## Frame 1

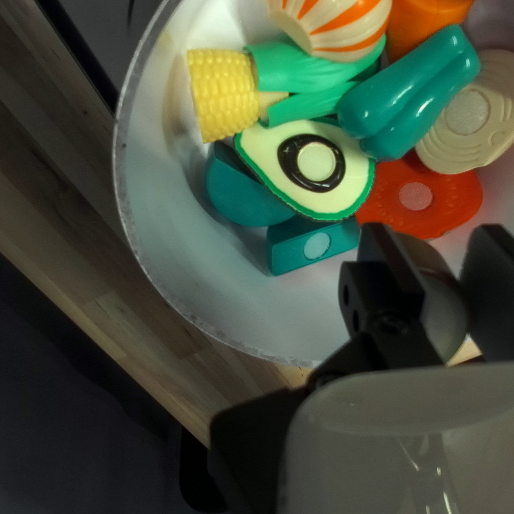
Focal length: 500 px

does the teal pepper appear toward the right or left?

right

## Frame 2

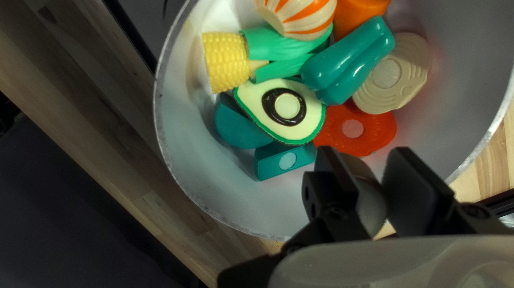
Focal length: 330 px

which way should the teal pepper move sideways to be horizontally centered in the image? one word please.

left

